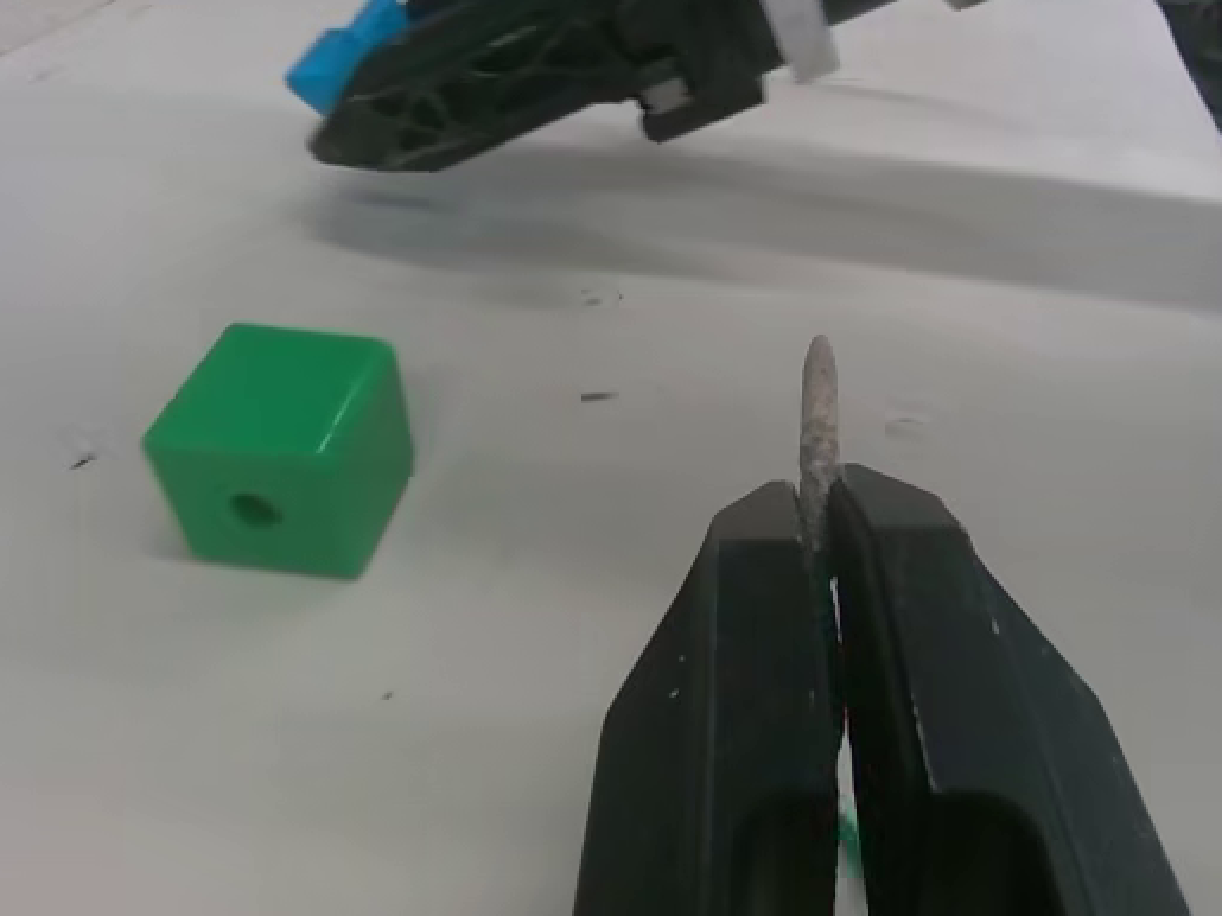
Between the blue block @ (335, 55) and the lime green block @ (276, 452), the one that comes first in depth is the lime green block.
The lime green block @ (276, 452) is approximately 4.1 cm in width.
